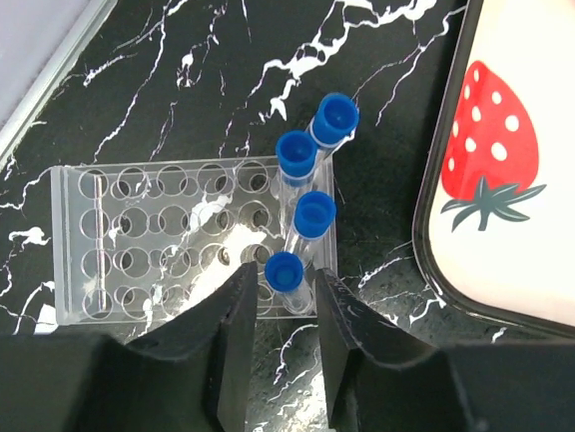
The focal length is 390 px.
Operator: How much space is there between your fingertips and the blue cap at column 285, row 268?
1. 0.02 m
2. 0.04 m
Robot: 1
